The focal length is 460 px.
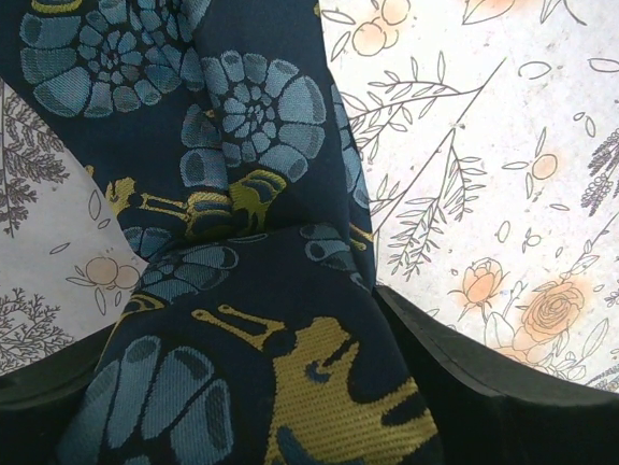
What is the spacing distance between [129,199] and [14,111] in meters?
0.037

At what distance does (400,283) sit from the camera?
16.8cm

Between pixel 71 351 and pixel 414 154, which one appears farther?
pixel 414 154

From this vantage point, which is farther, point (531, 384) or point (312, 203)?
point (312, 203)

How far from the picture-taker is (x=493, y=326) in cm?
18.7

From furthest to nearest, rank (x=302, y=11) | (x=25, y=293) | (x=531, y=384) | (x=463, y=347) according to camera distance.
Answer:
(x=25, y=293) → (x=302, y=11) → (x=463, y=347) → (x=531, y=384)

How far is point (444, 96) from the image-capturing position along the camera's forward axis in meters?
0.142

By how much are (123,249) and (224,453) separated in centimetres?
9.2

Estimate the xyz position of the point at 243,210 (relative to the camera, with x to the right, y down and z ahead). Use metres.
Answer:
(-0.019, -0.006, 0.131)

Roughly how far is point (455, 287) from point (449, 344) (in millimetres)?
83

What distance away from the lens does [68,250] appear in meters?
0.136

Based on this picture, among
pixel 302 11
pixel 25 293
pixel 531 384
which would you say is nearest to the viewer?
pixel 531 384

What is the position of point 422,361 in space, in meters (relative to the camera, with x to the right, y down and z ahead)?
(0.023, 0.026, 0.094)

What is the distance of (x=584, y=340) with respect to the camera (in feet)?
0.664

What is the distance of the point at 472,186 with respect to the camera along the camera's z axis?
157mm

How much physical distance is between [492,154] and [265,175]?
0.254 ft

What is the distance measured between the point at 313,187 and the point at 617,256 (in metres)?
0.134

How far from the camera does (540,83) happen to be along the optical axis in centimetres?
14.7

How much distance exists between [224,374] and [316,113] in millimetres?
76

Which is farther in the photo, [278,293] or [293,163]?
[293,163]

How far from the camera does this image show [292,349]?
0.080 meters

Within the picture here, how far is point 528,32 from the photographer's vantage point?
139mm

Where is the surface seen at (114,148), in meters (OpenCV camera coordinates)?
(-0.053, -0.023, 0.123)
